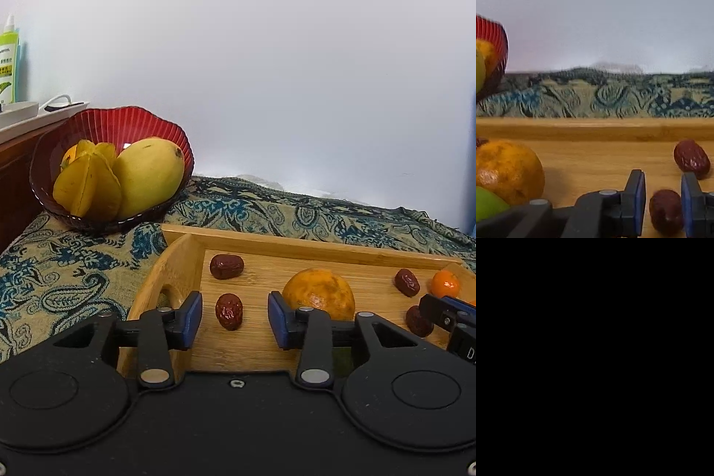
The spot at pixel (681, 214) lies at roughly 16.9 centimetres from the camera.
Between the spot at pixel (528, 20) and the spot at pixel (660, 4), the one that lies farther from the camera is the spot at pixel (528, 20).
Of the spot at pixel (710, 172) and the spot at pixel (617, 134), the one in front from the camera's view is the spot at pixel (710, 172).
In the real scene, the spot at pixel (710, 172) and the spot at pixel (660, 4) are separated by 36.3 centimetres, point to point.
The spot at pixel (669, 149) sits 24.9 centimetres from the camera.
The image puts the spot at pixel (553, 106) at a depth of 35.5 centimetres.
